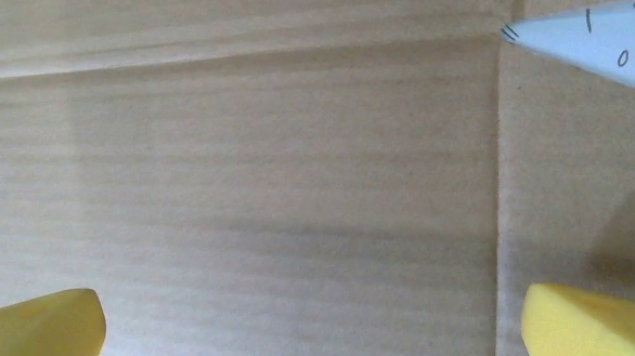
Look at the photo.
[request] Along the tool's pointing axis, how far past the tip is the pale triangle located at x=597, y=49?
[reply] 2.3 centimetres
[request] I need to line up with the pale triangle located at x=597, y=49. How far sideways?
[reply] Right 6.3 centimetres
[request] In the end effector's frame, where vertically is the pale triangle located at x=597, y=49 compared with the gripper's line of pointing?
[reply] Up 5.2 centimetres
